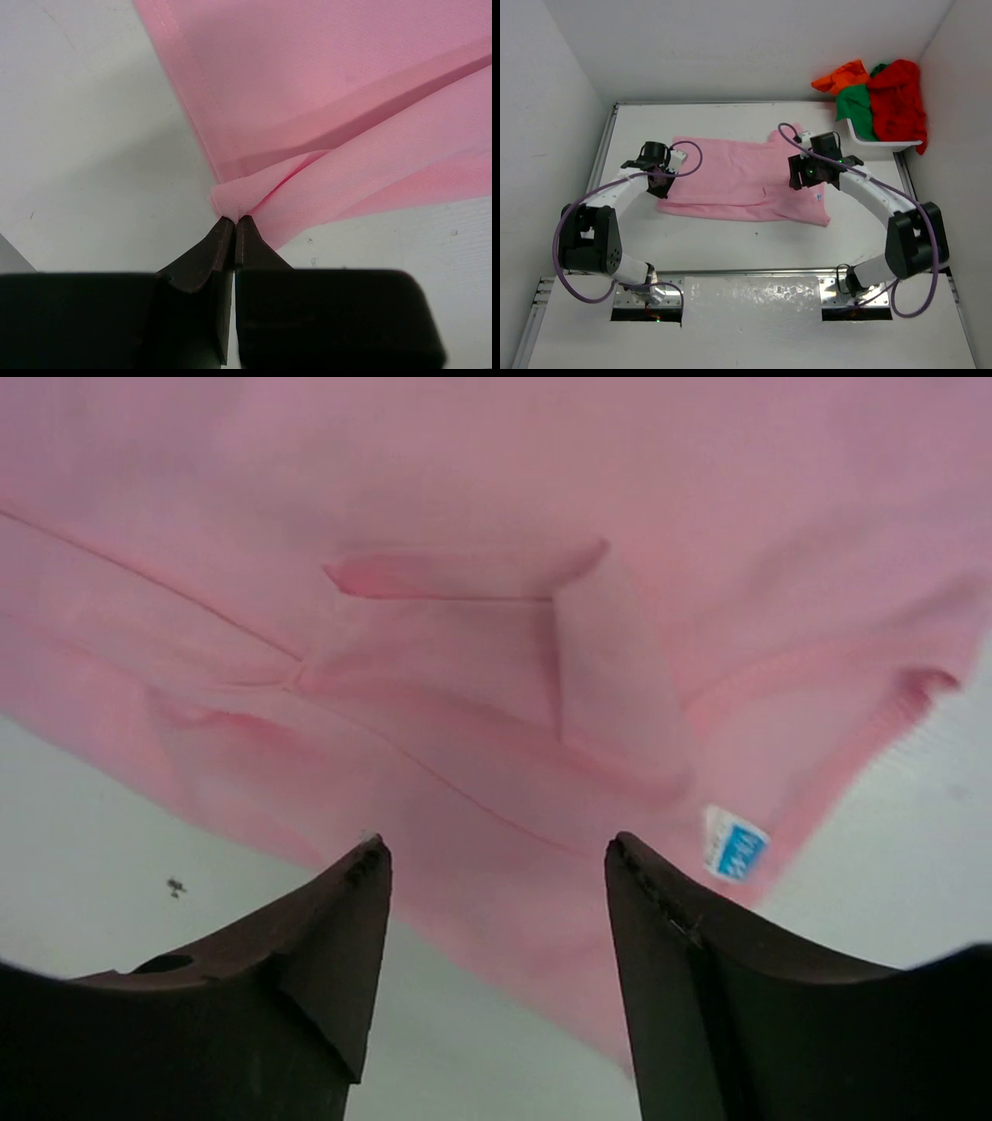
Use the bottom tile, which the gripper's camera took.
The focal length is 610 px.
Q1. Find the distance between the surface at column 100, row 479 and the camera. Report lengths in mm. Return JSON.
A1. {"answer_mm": 252}

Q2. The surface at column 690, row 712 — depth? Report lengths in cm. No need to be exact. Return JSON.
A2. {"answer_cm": 24}

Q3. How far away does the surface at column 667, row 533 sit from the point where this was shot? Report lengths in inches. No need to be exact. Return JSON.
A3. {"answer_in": 9}

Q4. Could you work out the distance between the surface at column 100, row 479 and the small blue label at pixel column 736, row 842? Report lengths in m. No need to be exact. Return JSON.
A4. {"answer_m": 0.30}

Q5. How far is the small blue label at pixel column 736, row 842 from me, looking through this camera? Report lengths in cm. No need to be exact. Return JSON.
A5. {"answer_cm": 24}

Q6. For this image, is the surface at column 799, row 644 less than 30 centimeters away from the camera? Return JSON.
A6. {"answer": true}

